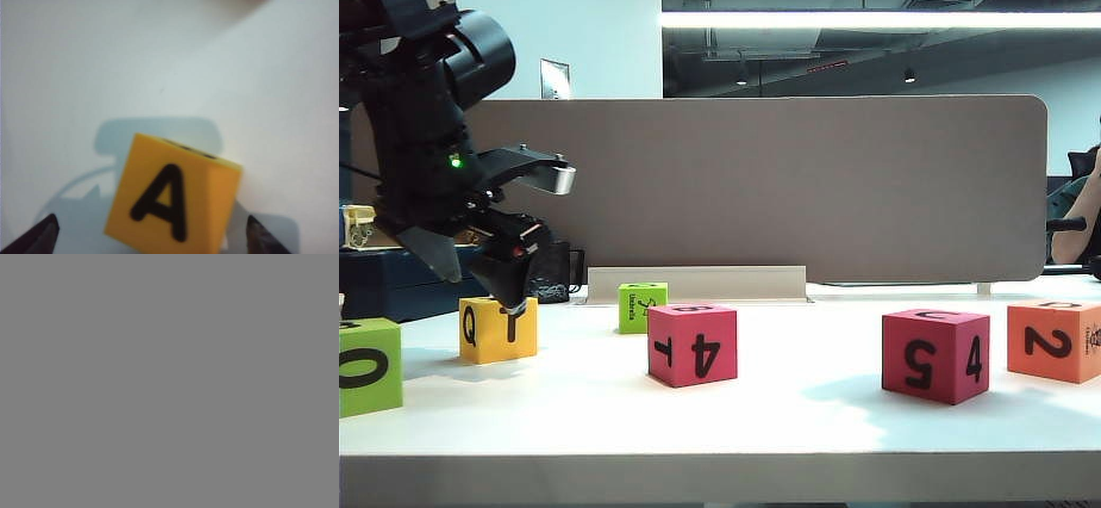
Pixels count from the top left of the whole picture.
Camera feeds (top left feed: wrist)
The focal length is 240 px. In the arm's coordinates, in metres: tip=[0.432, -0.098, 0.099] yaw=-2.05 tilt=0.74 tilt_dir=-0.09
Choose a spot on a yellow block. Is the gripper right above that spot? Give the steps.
Yellow block: pixel (172, 203)
Where the gripper would land: (155, 221)
Gap right in the image ≈ 0.007 m
Gap up in the image ≈ 0.008 m
Image right, in the arm's axes = (cos(yaw), sin(yaw)) = (cos(-2.05), sin(-2.05)) = (-0.461, -0.887)
Image up, in the arm's axes = (-sin(yaw), cos(yaw)) = (0.887, -0.461)
Move = gap right × image right + gap up × image up = 0.007 × (-0.461, -0.887) + 0.008 × (0.887, -0.461) = (0.004, -0.010) m
Goal = tip + move = (0.432, -0.098) + (0.004, -0.010) = (0.436, -0.108) m
Length of the move = √(0.004² + (-0.010)²) = 0.011 m
Lined up (within 0.02 m)? 0.011 < 0.02, so yes
